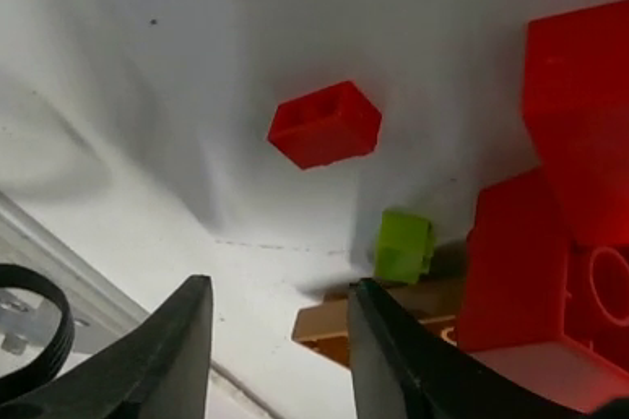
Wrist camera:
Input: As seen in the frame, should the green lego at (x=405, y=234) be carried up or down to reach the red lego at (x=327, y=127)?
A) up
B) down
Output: A
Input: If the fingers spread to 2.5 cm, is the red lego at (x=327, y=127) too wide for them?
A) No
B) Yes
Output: A
